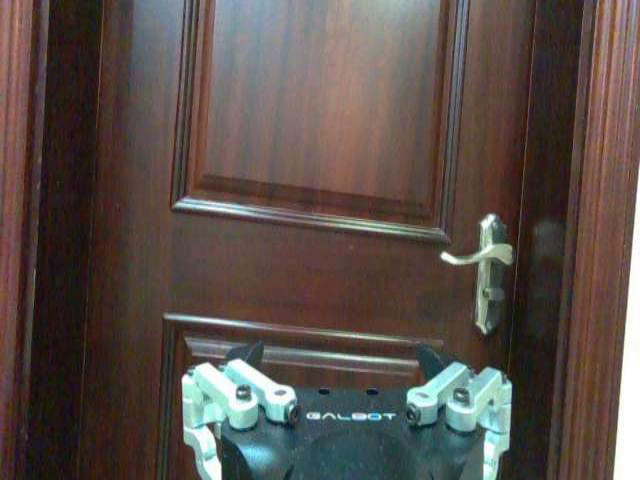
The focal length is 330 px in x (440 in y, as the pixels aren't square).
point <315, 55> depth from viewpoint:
0.502 m
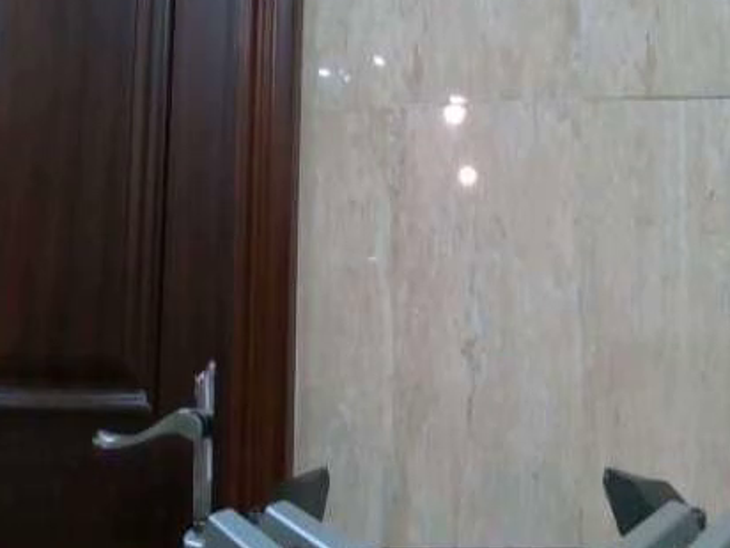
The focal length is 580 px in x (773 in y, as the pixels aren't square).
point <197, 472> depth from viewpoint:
0.593 m
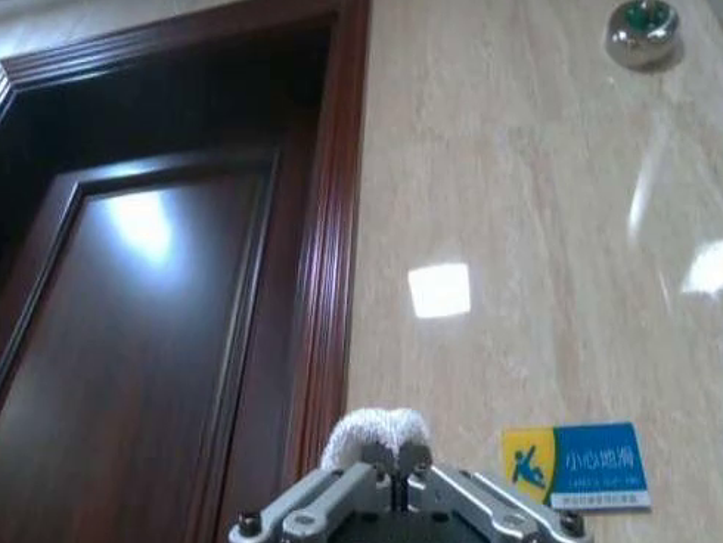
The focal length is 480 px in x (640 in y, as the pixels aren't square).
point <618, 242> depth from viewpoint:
0.529 m
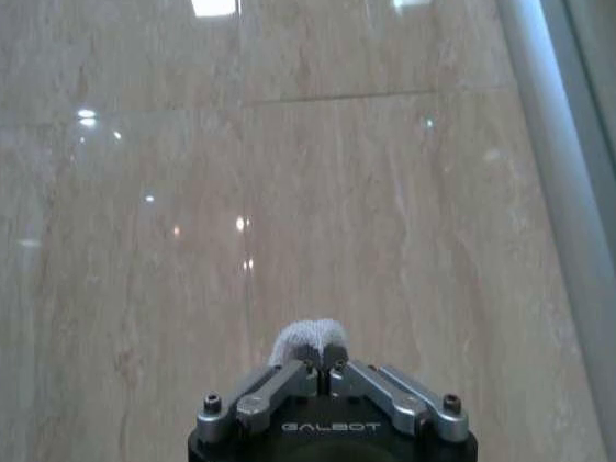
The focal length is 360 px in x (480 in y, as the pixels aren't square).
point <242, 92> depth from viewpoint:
0.316 m
